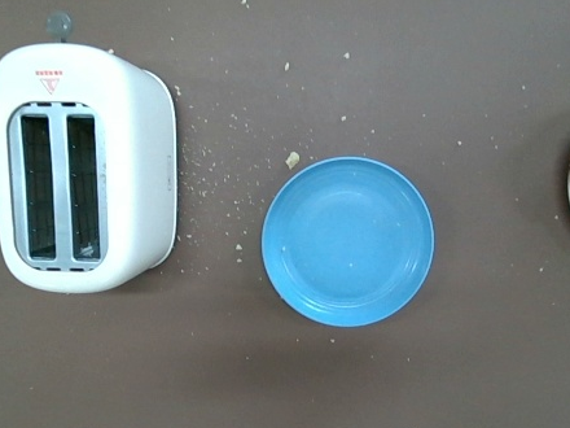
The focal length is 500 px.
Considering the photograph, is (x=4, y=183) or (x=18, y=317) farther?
(x=18, y=317)

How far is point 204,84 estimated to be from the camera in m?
0.59

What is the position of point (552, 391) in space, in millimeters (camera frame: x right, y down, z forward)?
(334, 221, 611)

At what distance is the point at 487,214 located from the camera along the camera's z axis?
59.3 cm

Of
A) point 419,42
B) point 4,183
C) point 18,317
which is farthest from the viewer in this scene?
point 18,317

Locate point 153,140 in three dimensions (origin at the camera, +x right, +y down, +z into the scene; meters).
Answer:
(-0.130, -0.072, 0.501)

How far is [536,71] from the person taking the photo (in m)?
0.58

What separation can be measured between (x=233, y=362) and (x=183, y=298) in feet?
0.34

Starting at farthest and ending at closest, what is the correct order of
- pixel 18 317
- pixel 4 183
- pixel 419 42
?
pixel 18 317, pixel 419 42, pixel 4 183

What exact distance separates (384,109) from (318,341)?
0.29 metres

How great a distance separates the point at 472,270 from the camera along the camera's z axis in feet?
1.97

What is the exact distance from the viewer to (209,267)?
24.11 inches

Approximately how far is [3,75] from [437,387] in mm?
577

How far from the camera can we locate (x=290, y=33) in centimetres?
58.2

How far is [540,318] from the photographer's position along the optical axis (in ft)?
1.98

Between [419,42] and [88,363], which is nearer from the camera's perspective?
[419,42]

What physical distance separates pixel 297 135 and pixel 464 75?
0.20 metres

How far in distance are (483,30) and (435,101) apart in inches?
3.58

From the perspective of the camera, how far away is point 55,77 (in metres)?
0.43

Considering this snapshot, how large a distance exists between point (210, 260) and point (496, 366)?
0.38m

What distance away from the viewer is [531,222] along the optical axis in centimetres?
59.2

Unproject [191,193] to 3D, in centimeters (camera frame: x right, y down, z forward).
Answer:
(-11.3, -2.3, 60.4)
